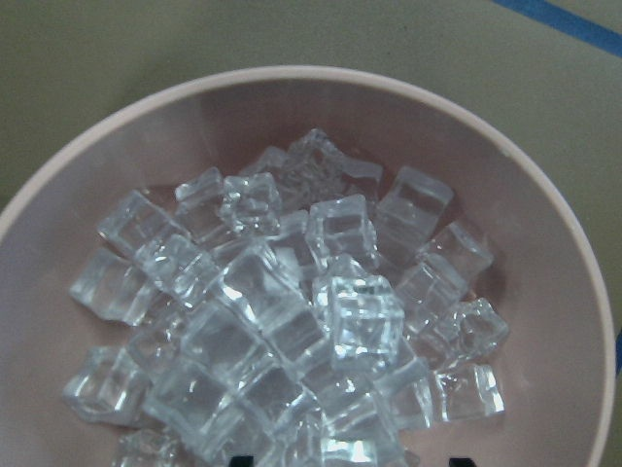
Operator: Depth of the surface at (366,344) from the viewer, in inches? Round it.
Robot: 6 inches.
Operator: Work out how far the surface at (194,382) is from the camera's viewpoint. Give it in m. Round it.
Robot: 0.16 meters.
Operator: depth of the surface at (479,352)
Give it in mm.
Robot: That's 187 millimeters.
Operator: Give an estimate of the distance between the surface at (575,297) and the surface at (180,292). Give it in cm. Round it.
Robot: approx 14 centimeters
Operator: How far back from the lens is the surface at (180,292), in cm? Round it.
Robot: Roughly 16 centimeters from the viewpoint.
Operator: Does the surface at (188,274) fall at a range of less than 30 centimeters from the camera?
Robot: yes
